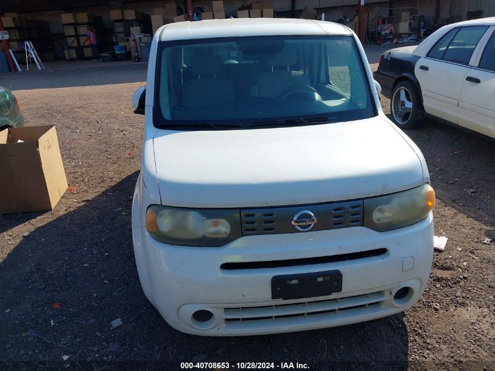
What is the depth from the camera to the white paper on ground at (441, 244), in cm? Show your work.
Edges: (440, 236), (440, 251)
Real size parallel to the image plane ≈ 13.3 cm
Apparent size = 251 - 236 = 15 px
Focal length ≈ 410 px
Depth = focal length · real size / apparent size = 410 · 13.3 / 15 = 363.5 cm
